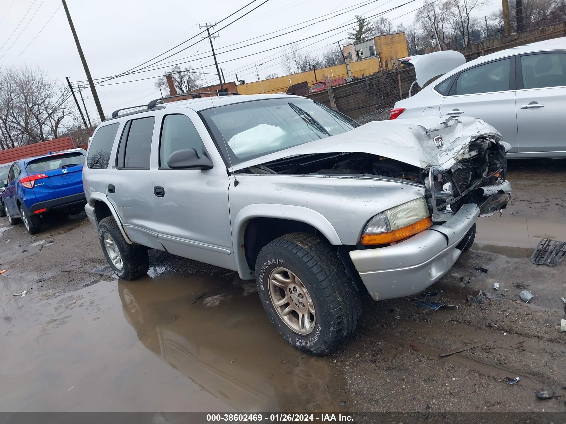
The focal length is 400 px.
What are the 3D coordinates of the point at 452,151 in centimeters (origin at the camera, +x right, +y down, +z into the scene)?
(117, -42, 275)

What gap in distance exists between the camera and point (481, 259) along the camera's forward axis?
3676 millimetres

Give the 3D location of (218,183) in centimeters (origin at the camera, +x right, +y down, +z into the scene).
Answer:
(-50, -22, 309)

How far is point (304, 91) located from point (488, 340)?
25.5 metres

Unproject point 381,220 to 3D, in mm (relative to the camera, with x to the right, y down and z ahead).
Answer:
(567, 46, 2309)

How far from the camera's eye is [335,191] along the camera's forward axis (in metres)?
2.46

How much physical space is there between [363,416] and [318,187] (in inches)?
53.3

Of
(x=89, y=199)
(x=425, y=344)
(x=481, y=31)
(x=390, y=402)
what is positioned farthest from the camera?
(x=481, y=31)

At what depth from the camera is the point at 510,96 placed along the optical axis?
16.7 feet

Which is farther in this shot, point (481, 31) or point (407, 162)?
point (481, 31)

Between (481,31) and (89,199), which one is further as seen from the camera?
(481,31)

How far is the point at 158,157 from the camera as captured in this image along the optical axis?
3777 mm

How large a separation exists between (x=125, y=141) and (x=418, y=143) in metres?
3.16

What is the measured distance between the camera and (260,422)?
7.70ft

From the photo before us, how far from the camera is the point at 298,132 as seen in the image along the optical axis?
354 centimetres

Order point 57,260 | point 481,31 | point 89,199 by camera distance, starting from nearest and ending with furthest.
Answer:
point 89,199 → point 57,260 → point 481,31

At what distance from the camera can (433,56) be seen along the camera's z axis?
19.4ft

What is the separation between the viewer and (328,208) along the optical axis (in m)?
2.42

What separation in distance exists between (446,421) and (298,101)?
3.07 m

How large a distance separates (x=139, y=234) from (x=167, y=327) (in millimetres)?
1143

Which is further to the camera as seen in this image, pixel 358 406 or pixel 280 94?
pixel 280 94

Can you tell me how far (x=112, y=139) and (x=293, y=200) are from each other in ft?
9.96

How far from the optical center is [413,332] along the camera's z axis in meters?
2.88
